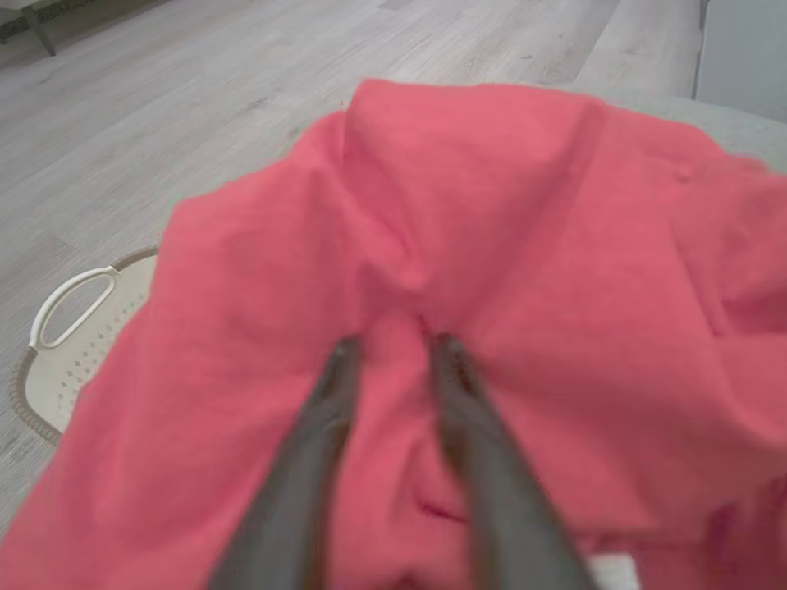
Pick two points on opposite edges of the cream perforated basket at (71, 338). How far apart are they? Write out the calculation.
True size ≈ 19.6 cm
Edge pixels: (22, 419), (118, 262)
Size in the image = √((118 − 22)² + (419 − 262)²) = 184 px
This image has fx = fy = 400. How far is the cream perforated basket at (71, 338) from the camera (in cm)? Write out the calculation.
Distance = focal length × true size / size in the image = 400 × 19.6 / 184 = 42.6 cm
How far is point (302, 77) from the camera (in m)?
1.052
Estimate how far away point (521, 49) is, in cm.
112.1
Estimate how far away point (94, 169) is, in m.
0.843
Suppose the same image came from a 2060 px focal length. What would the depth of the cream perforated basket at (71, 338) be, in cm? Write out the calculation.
Distance = focal length × true size / size in the image = 2060 × 19.6 / 184 = 219.4 cm
